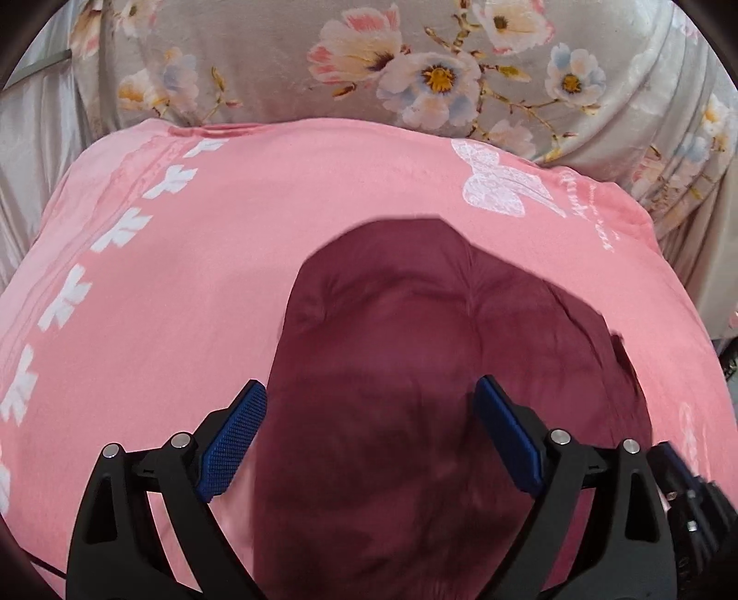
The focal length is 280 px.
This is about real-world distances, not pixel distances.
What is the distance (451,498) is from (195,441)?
101mm

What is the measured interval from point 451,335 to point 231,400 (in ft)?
0.507

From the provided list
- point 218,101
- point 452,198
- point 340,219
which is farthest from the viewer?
point 218,101

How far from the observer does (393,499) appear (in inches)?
3.78

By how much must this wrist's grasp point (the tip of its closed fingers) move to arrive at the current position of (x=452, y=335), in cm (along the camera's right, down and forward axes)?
(4.1, -1.7, 0.3)

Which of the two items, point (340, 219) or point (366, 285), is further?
point (340, 219)

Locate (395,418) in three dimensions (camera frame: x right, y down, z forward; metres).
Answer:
(0.011, 0.050, 0.113)

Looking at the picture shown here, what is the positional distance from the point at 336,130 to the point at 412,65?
206 millimetres

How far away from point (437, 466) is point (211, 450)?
9.0 centimetres

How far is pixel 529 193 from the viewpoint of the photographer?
0.432m

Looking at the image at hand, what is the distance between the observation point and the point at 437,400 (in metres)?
0.116

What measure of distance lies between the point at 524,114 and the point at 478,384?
0.634 metres

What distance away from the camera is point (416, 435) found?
0.111 m

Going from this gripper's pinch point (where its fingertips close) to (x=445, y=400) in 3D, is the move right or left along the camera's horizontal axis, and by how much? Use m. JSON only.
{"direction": "right", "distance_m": 0.034}

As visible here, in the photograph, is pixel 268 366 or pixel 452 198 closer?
pixel 268 366

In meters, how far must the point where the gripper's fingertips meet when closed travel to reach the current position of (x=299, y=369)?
0.034

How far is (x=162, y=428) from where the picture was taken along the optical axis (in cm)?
15.2

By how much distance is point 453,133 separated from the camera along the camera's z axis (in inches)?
21.42

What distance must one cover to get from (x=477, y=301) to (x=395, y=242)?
60 mm

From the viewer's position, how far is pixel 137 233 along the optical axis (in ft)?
1.013

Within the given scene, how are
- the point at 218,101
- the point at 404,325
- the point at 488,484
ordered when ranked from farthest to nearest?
the point at 218,101
the point at 404,325
the point at 488,484

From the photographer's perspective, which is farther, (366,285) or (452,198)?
(452,198)

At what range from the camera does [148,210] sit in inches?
13.71

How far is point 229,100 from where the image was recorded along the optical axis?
1.532 ft

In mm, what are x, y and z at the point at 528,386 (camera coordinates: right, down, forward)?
(80, 43, 121)

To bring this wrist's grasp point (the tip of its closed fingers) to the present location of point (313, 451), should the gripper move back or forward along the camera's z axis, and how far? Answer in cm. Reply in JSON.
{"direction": "back", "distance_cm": 2.2}

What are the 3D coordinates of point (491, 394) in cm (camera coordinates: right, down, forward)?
(4.7, 3.6, 9.8)
